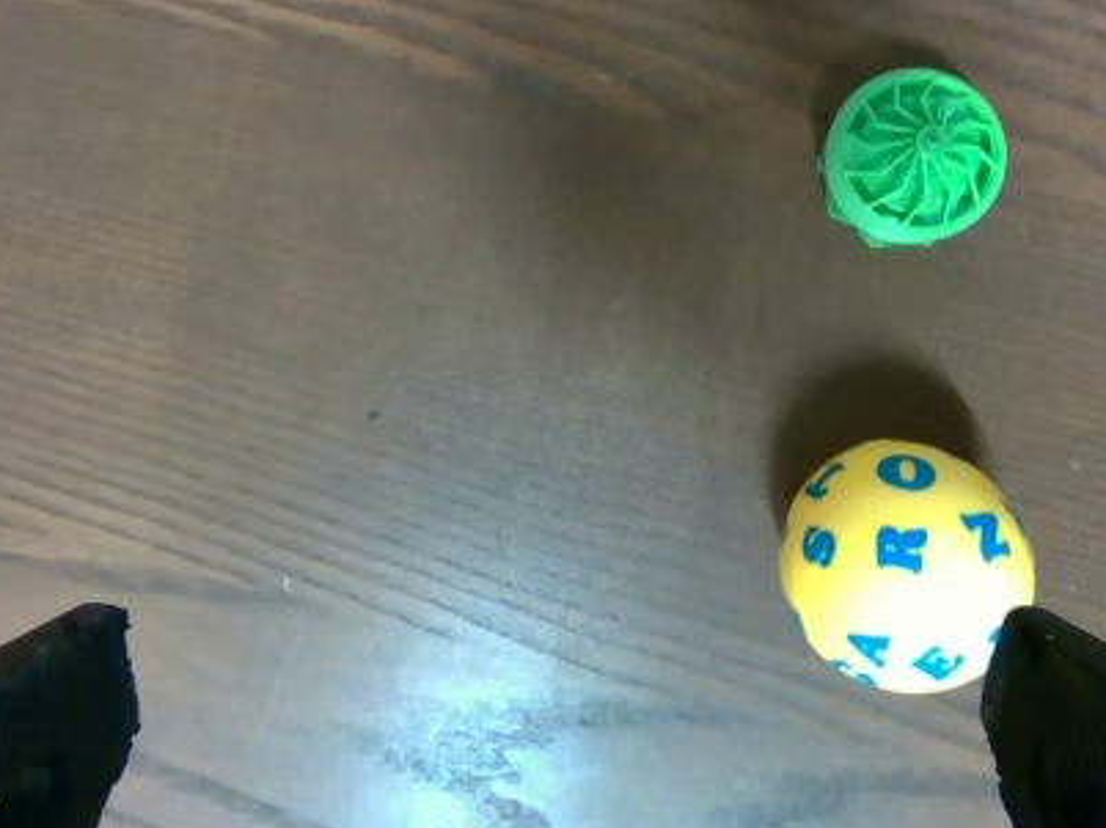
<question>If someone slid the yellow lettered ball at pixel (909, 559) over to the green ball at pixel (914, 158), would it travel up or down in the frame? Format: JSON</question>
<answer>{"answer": "up"}</answer>
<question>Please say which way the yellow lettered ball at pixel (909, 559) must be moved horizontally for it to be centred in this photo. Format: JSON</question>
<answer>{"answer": "left"}</answer>
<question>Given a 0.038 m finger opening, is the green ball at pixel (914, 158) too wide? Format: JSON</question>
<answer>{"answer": true}</answer>
